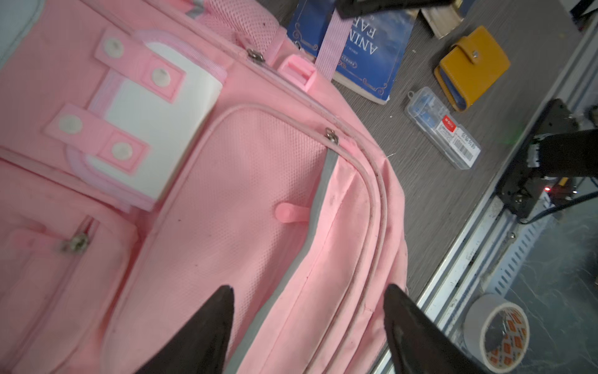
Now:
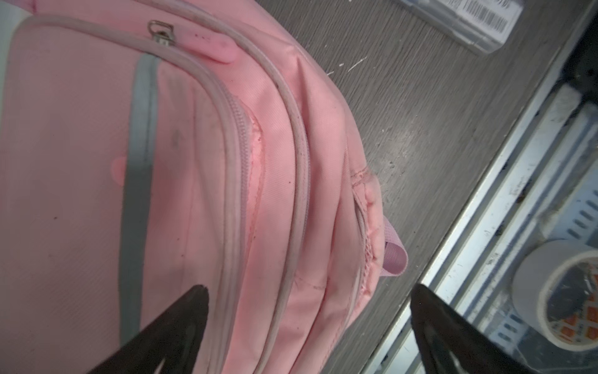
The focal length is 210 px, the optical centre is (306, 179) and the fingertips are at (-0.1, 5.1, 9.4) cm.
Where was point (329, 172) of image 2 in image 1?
[395, 232]
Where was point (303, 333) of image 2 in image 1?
[355, 345]
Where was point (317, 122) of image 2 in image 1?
[393, 201]
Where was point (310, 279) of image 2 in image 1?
[369, 304]
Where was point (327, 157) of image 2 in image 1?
[395, 223]
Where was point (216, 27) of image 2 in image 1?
[348, 132]
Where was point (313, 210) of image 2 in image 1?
[382, 255]
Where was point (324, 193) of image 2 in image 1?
[390, 246]
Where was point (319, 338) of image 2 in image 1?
[368, 346]
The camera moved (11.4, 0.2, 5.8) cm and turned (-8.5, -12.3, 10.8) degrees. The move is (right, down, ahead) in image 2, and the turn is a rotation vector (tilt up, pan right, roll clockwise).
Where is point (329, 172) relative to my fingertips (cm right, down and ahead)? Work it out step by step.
Match in image 1: (395, 232)
Lens distortion: small
With the camera's turn undone = (395, 232) rotated by (8.5, 12.3, -10.8) degrees = (458, 181)
Parallax in x = 458 - 329 = 129 px
Pixels from centre = 458 - 306 = 152 px
Depth = (focal length · move right - pixels from centre · move ahead) / parallax = (210 · 11.4 - 152 · 5.8) / 129 = (2394 - 881.6) / 129 = 1512.4 / 129 = 11.7 cm
Right of the camera = (x - centre x) · depth / focal length = (329 - 306) · 11.7 / 210 = 1.3 cm
Down from the camera = (y - centre y) · depth / focal length = (172 - 179) · 11.7 / 210 = -0.4 cm
Offset = (right, down, depth) - fingertips = (1.3, -0.4, 11.7) - (-0.1, 5.1, 9.4) = (1.4, -5.5, 2.3) cm
Between the fingers? no
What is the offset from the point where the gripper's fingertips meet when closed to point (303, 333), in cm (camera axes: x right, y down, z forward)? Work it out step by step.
Match in image 1: (355, 345)
Lens distortion: small
With the camera's turn undone = (355, 345) rotated by (8.5, 12.3, -10.8) degrees = (426, 296)
Parallax in x = 426 - 303 = 123 px
Pixels from centre = 426 - 306 = 120 px
Depth = (focal length · move right - pixels from centre · move ahead) / parallax = (210 · 11.4 - 120 · 5.8) / 123 = (2394 - 696) / 123 = 1698 / 123 = 13.8 cm
Right of the camera ≈ -0.2 cm
Down from the camera ≈ 9.6 cm
Offset = (right, down, depth) - fingertips = (-0.2, 9.6, 13.8) - (-0.1, 5.1, 9.4) = (-0.1, 4.5, 4.4) cm
Between the fingers? no
